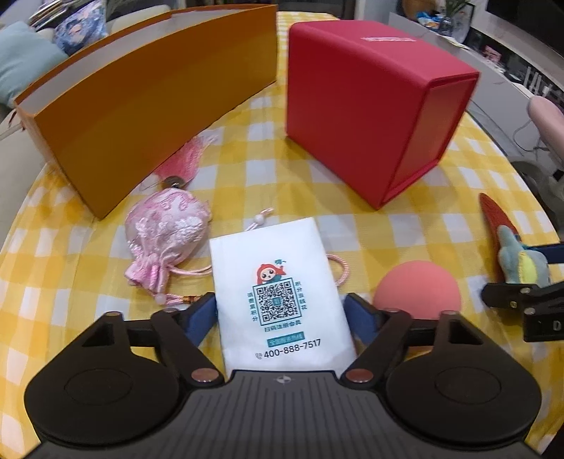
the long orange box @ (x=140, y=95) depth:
6.4 inches
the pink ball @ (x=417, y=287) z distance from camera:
4.7 inches
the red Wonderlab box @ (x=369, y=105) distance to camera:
5.5 inches
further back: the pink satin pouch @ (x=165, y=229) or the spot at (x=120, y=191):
the spot at (x=120, y=191)
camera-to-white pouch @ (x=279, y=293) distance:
5.1 inches
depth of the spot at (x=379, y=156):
6.2 inches
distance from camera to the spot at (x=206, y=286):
6.3 inches
